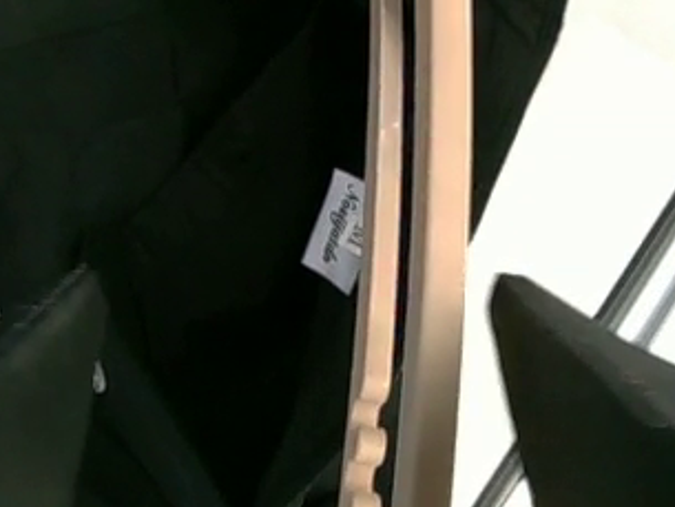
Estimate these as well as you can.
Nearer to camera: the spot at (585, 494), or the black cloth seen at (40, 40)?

the spot at (585, 494)

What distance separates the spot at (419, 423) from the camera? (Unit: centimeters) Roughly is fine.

12 centimeters

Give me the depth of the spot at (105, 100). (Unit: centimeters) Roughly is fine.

33 centimeters

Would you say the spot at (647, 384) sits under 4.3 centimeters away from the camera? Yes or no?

no

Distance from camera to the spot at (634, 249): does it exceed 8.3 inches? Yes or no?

yes

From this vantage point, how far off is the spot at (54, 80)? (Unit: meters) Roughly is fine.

0.33 meters

